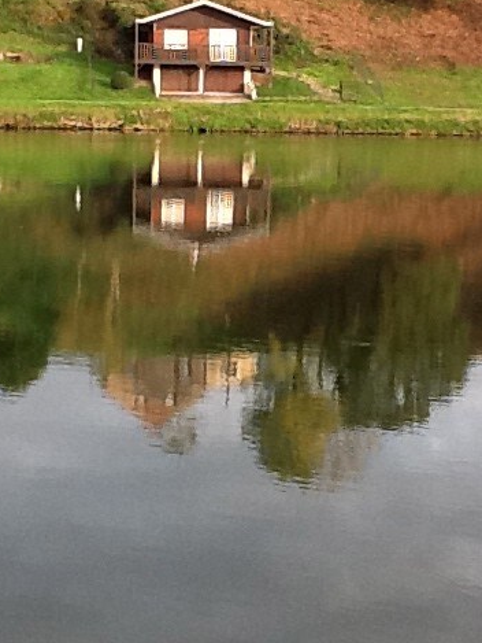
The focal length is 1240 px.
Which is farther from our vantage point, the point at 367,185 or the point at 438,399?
the point at 367,185

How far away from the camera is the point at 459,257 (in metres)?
25.7

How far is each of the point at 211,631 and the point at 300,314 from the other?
427 inches

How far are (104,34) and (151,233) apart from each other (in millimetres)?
44251

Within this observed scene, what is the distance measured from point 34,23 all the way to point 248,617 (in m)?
66.0

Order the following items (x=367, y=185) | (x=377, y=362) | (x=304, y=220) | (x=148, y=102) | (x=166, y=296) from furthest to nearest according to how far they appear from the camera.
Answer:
(x=148, y=102)
(x=367, y=185)
(x=304, y=220)
(x=166, y=296)
(x=377, y=362)

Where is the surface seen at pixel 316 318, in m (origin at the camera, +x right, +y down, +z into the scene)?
(1.18, -0.05, 19.18)

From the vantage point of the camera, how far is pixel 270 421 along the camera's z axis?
548 inches

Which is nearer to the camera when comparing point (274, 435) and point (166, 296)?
point (274, 435)

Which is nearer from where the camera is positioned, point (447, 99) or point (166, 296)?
point (166, 296)

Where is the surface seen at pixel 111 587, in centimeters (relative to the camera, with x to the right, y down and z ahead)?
(-99, 203, 958)

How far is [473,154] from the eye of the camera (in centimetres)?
5038

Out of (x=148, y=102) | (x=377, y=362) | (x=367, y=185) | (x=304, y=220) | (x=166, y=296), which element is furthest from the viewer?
(x=148, y=102)

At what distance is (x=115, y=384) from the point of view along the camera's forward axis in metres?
15.3

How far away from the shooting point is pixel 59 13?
236ft

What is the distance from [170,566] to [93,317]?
30.2ft

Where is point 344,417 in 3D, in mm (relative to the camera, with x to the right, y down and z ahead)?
(1177, 1086, 14189)

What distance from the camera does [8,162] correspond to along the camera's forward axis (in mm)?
40853

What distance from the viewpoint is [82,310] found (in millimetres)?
19298

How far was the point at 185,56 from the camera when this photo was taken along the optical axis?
65.1 metres

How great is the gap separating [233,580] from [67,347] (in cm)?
785

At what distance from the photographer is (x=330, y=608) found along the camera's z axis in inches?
371

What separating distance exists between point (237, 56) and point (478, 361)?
50966 millimetres
